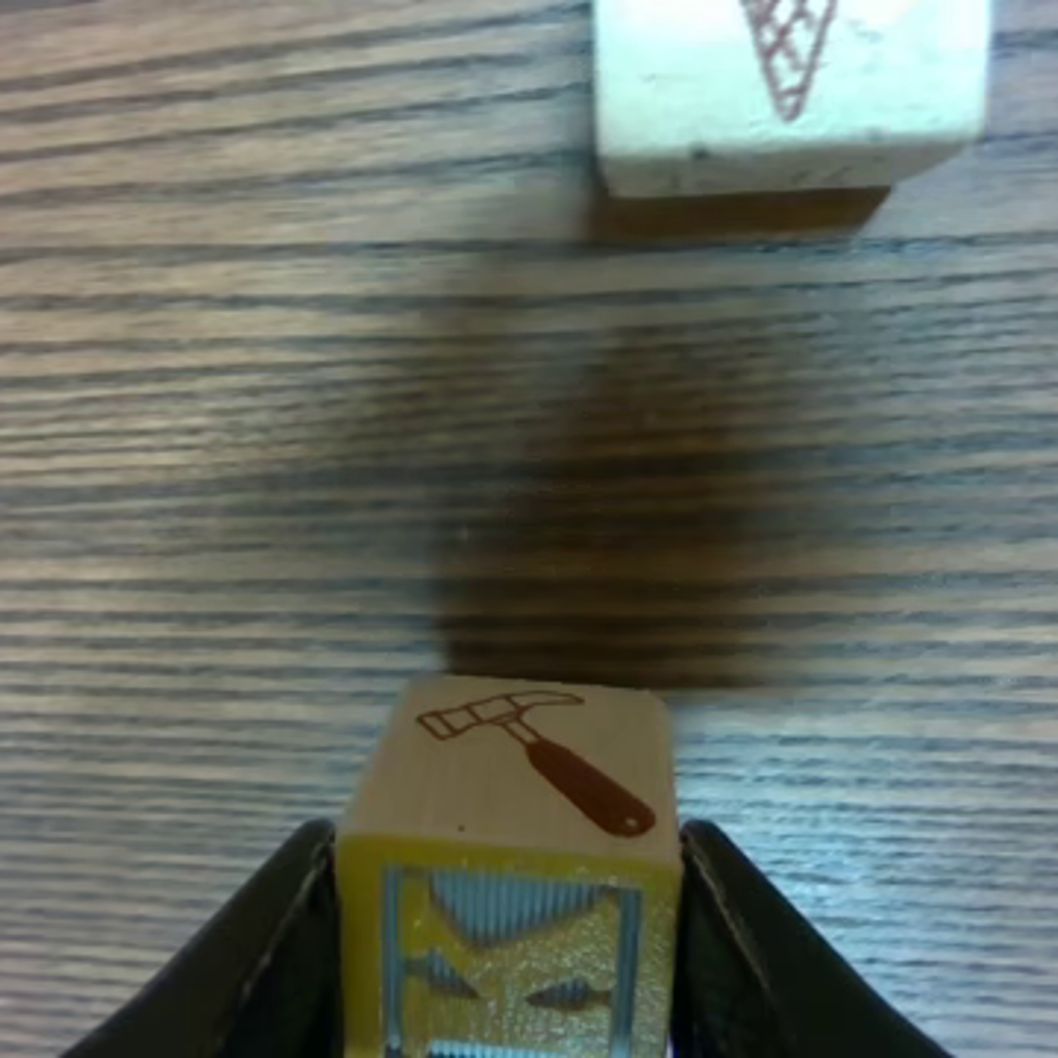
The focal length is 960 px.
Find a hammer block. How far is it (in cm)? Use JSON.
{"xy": [509, 871], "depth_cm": 8.1}
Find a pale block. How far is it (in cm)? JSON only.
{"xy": [765, 92], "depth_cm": 7.4}
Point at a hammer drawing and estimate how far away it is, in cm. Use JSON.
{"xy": [603, 797], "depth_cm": 8.8}
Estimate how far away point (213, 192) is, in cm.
11.4
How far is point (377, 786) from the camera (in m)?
0.089
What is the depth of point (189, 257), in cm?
11.6
